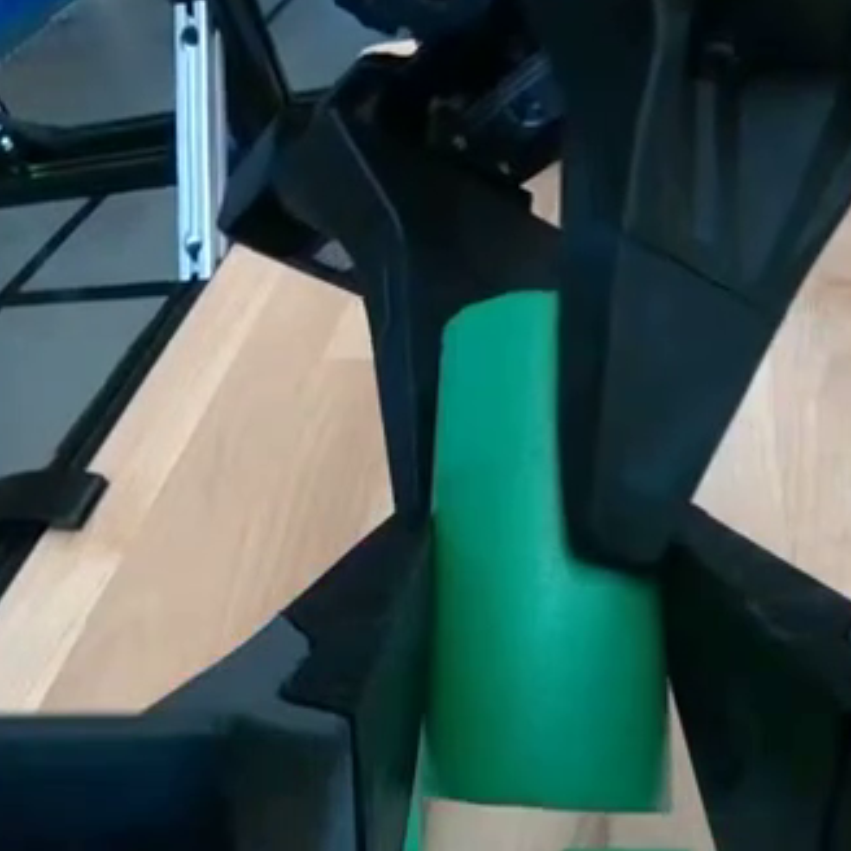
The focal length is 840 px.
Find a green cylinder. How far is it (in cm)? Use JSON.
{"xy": [548, 668], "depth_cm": 9.0}
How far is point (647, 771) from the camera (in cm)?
9.1
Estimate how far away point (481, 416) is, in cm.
10.4
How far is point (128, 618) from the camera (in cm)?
29.1
